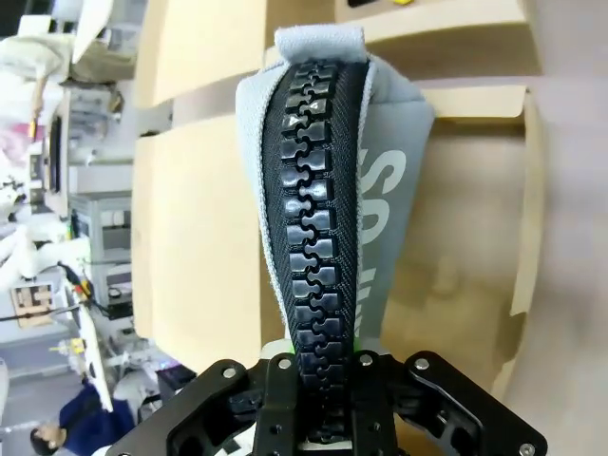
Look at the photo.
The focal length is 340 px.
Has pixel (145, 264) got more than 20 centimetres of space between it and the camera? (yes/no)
Yes.
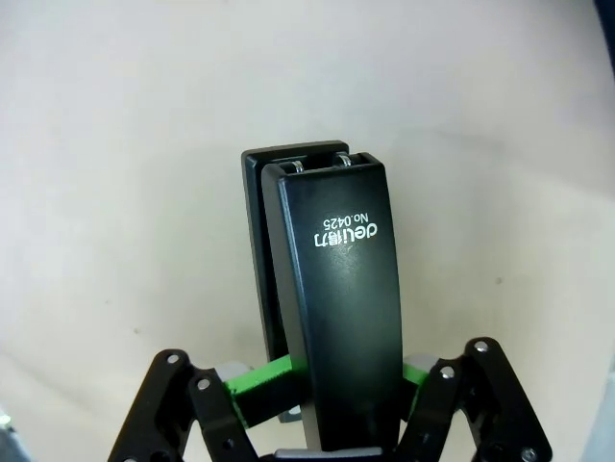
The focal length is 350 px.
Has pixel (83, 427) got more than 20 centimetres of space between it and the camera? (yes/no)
Yes.
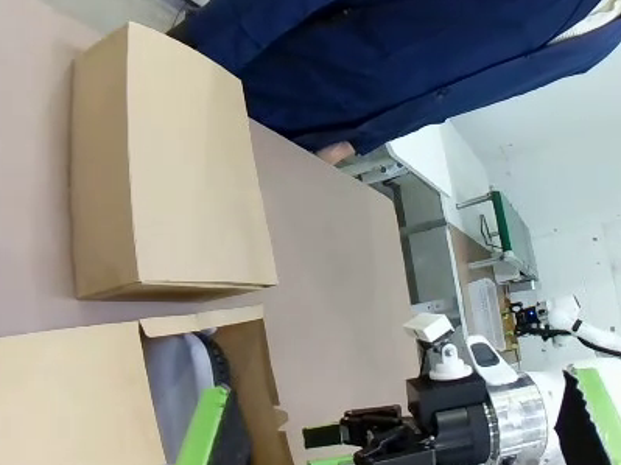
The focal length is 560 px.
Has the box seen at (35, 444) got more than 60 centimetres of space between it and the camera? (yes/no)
No.
